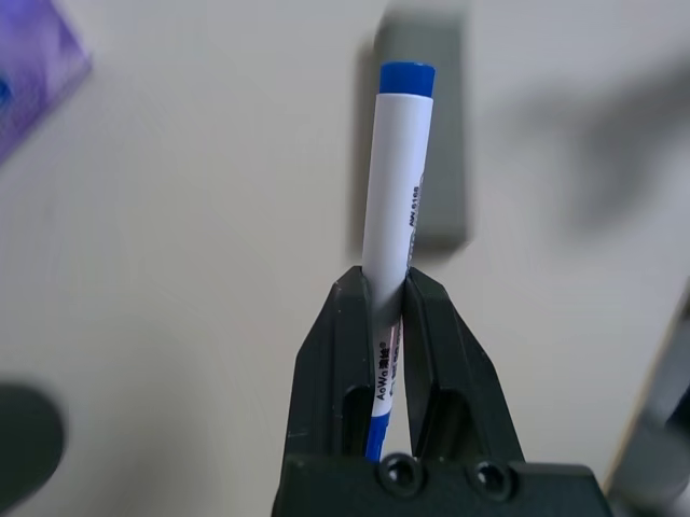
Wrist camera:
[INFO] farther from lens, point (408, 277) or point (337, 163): Point (337, 163)
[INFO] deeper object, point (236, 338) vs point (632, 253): Point (632, 253)
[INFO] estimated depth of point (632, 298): 30.1 centimeters
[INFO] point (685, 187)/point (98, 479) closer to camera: Point (98, 479)
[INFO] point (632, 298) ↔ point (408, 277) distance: 26.3 centimeters
